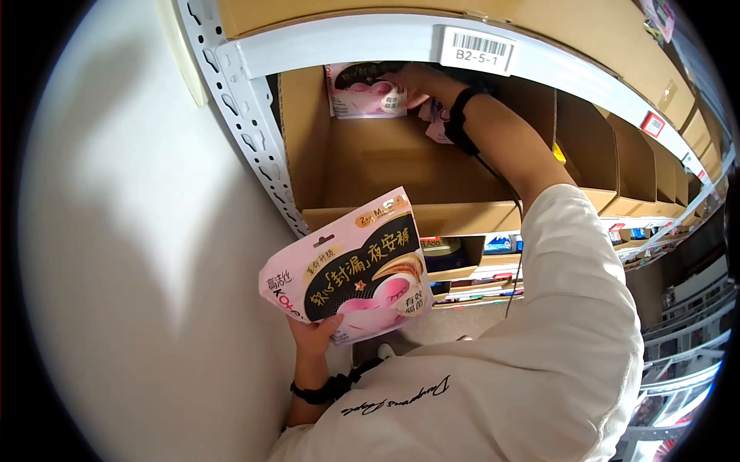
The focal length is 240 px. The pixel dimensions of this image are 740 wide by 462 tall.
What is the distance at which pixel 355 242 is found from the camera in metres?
0.269

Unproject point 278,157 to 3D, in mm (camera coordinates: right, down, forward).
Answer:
(-132, -89, 272)

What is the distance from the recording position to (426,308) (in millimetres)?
352

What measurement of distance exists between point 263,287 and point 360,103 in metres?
0.478

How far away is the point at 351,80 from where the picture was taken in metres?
0.468

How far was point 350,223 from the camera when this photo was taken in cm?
26.7

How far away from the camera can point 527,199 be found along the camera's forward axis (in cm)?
24.8

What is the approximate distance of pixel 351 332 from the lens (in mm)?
326

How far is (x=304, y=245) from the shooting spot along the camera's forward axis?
26.5cm

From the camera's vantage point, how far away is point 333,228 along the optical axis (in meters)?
0.265

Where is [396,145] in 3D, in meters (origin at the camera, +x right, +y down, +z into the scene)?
(0.033, -0.191, 0.526)

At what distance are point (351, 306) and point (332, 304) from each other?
0.96 inches

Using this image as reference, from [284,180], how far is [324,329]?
21.6cm

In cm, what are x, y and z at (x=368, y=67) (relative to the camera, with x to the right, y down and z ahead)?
(-3.2, -35.9, 44.4)

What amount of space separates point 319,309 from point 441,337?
4.759 feet

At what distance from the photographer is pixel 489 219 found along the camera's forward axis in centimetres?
36.8

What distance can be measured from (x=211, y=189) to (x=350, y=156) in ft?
1.100
